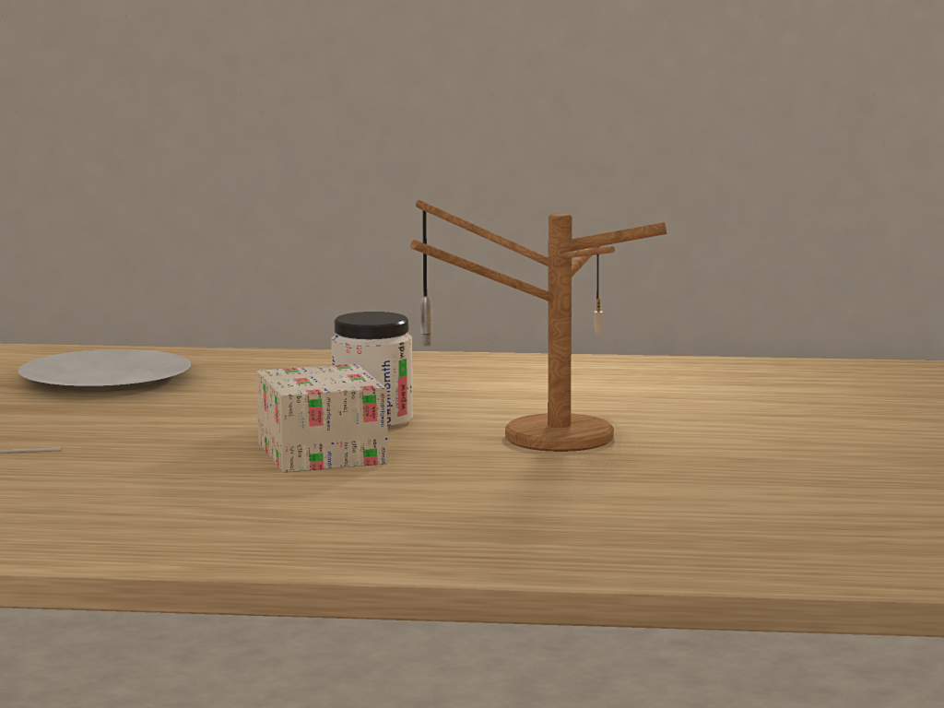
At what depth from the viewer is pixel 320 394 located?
80.09 inches

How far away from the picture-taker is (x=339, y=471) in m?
2.043

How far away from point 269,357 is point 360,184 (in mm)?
3244

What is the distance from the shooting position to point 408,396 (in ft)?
7.250

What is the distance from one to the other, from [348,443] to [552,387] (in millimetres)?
223

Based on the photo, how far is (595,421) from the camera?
2.172 m

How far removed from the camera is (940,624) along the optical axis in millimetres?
1666

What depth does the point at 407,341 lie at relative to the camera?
2195 mm

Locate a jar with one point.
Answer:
(379, 356)

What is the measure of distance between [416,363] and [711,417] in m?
0.413

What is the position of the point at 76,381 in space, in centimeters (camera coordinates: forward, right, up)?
(240.9, -44.1, -3.0)

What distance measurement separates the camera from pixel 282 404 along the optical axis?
2025 millimetres

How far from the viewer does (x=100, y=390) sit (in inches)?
93.36

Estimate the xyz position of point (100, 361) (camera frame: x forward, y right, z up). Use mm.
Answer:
(2490, -428, -9)

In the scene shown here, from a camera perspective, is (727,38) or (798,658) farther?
(727,38)

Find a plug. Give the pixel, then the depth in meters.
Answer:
[426, 320], 2.229 meters

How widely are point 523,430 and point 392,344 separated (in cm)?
16.3

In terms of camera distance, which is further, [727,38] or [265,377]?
[727,38]
